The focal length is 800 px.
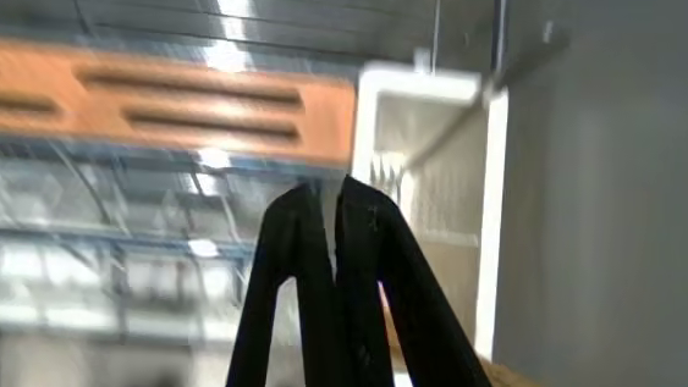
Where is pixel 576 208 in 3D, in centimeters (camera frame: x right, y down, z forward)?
(9.4, 0.7, 33.7)

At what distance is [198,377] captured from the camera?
0.940 m

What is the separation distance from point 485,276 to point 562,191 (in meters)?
0.075

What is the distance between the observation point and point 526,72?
0.406 m

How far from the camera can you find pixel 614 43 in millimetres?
328

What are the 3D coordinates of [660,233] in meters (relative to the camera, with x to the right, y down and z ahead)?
(0.106, 0.014, 0.280)

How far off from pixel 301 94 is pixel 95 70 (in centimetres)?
10.5

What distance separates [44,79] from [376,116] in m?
0.172

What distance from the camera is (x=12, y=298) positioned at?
2.434 ft

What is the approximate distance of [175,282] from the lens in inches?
31.39

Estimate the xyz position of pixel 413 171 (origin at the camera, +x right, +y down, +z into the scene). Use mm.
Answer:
(36, -11, 436)

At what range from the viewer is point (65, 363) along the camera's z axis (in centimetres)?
91.3

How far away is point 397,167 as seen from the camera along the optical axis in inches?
17.18

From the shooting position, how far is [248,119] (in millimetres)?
406

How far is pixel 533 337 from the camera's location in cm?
36.0
